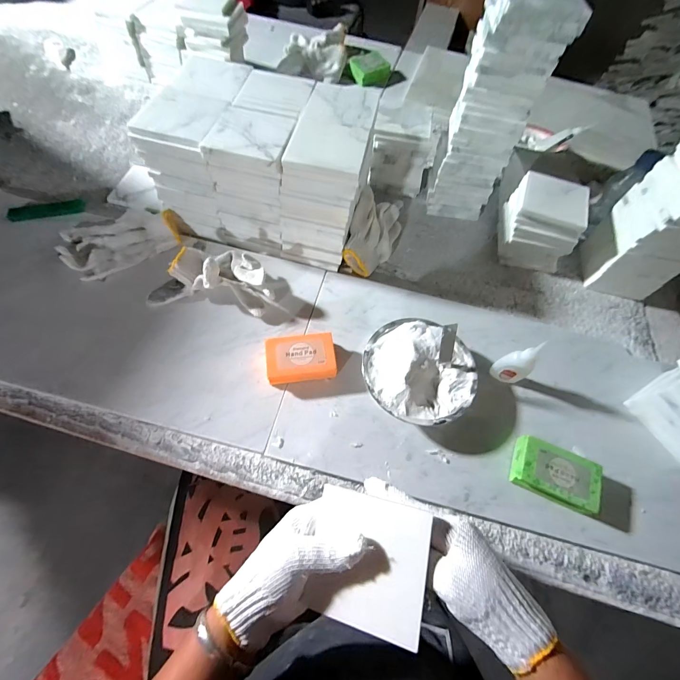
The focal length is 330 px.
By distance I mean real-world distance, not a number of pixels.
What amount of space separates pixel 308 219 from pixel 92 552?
1280 mm

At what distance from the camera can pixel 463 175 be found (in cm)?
59.6

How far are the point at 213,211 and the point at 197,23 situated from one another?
0.479 m

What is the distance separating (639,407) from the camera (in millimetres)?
466

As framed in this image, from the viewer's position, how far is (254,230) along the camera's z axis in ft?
1.763

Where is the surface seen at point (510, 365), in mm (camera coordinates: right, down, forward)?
(231, 35, 446)

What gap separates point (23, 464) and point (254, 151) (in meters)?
1.433

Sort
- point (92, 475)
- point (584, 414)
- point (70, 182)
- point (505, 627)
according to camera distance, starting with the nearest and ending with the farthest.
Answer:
point (505, 627) → point (584, 414) → point (70, 182) → point (92, 475)

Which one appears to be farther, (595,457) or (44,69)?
(44,69)

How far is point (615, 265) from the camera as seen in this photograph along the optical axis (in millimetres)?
530

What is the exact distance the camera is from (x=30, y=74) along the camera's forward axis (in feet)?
2.560

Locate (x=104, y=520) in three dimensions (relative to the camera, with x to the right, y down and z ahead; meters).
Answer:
(-0.781, 0.599, 1.089)

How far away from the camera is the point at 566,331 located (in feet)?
1.773

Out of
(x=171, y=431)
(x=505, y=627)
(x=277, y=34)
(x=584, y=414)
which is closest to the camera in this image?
(x=505, y=627)

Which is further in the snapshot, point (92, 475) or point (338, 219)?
point (92, 475)

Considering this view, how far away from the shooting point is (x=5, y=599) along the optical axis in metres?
0.967

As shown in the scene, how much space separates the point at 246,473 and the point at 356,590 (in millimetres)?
195

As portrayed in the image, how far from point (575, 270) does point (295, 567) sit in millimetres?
665

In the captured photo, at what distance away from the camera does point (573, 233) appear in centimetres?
51.4

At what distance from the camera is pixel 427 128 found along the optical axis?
576 mm

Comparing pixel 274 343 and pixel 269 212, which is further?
pixel 269 212

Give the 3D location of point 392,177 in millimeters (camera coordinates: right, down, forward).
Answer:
(102, -315, 635)

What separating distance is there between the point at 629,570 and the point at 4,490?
164.8 cm
